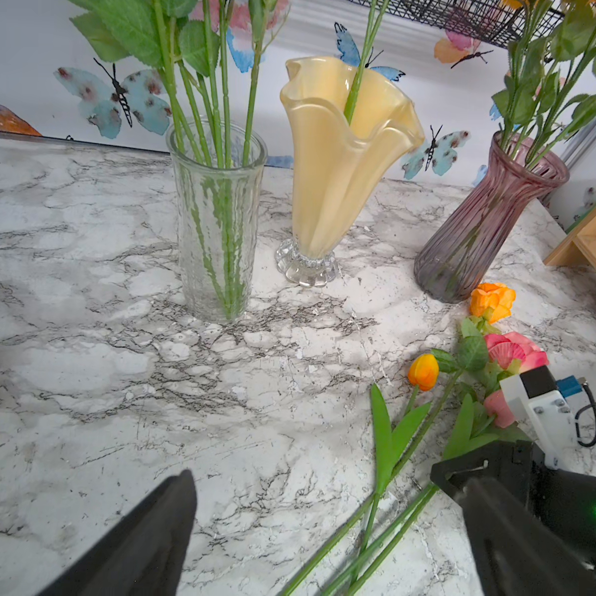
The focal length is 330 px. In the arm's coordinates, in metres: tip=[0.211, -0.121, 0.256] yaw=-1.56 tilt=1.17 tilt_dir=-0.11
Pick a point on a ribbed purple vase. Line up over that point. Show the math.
Ribbed purple vase: pixel (455, 259)
Going straight down, the gripper lands at: (249, 559)
Gap right in the image ~ 0.229 m
Gap up in the image ~ 0.319 m
Image right, in the arm's axes = (cos(yaw), sin(yaw)) = (cos(-1.56), sin(-1.56)) = (0.011, -1.000)
Image up, in the arm's axes = (-sin(yaw), cos(yaw)) = (1.000, 0.011)
Move = gap right * image right + gap up * image up = 0.229 * (0.011, -1.000) + 0.319 * (1.000, 0.011) = (0.322, -0.225) m
Goal = tip + move = (0.211, -0.121) + (0.322, -0.225) = (0.533, -0.346) m
Distance to move = sqrt(0.322**2 + (-0.225)**2) = 0.393 m
Lined up before the move (within 0.02 m)? 0.393 >= 0.02, so no
